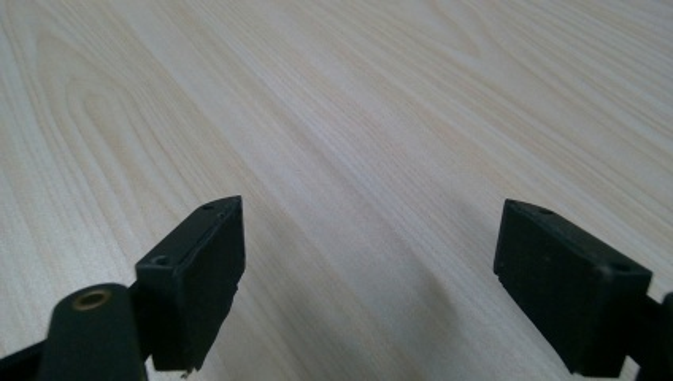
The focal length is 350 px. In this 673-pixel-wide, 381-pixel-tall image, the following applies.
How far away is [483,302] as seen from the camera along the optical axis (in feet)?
0.40

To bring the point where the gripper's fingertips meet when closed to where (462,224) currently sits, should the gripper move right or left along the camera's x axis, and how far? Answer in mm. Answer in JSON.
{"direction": "right", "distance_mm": 41}

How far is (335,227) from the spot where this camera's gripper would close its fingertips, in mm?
24

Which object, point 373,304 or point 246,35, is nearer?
point 373,304

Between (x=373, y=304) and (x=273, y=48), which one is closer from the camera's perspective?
(x=373, y=304)

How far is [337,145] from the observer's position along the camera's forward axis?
151 mm

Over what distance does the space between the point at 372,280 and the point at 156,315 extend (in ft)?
0.25

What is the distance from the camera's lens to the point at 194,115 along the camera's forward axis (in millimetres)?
155

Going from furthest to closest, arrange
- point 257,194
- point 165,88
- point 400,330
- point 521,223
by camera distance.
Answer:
point 165,88 > point 257,194 > point 400,330 > point 521,223

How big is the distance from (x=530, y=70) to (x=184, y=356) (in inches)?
7.60

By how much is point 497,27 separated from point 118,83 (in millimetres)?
198

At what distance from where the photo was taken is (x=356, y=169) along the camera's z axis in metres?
0.14

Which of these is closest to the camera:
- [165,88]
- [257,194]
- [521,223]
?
[521,223]

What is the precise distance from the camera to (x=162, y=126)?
152mm

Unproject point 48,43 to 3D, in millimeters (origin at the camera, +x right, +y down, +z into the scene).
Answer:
(-144, -74, 172)

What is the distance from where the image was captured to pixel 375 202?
139mm

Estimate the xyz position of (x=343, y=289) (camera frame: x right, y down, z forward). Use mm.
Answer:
(3, 35, 123)

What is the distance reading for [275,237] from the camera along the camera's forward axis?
5.14 inches

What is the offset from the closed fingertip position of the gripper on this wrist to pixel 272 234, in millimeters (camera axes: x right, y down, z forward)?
(-33, 10, 19)

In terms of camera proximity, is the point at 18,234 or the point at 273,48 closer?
the point at 18,234

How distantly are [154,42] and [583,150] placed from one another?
21.3 centimetres

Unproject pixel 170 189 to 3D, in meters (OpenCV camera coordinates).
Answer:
(-0.066, 0.000, 0.138)

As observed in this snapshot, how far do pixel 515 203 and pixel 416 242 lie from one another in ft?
0.16

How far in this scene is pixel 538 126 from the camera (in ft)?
0.52

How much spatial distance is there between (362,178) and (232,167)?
0.05 m

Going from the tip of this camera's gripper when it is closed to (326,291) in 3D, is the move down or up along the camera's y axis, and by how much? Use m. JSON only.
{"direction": "down", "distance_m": 0.029}

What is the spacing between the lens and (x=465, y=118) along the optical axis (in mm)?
160
